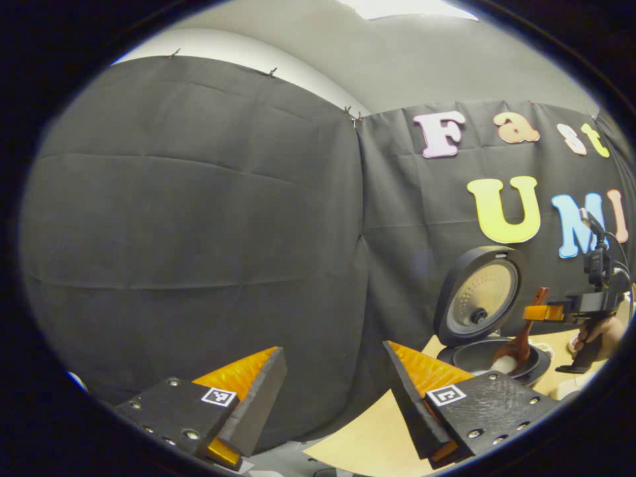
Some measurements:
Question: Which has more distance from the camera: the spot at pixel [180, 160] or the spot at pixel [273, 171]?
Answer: the spot at pixel [273, 171]

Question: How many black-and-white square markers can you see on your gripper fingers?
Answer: There are two square markers, one on each finger.

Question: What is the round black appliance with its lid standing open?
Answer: It looks like a rice cooker.

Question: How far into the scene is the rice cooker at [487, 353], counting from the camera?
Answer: ~287mm

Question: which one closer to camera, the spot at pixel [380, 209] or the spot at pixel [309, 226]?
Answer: the spot at pixel [309, 226]

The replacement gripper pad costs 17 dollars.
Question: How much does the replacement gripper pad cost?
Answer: The replacement gripper pad costs 17 dollars.

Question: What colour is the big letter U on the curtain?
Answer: The letter U is yellow.

